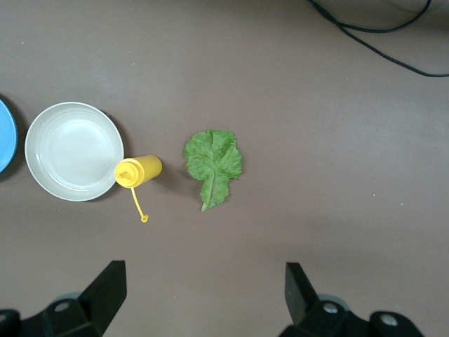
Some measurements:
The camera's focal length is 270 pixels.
> Which sideways direction, as seen in the image, moves the gripper away from the yellow squeeze bottle?
right
> As the image shows it, is the lettuce leaf left or right of the yellow squeeze bottle?
right
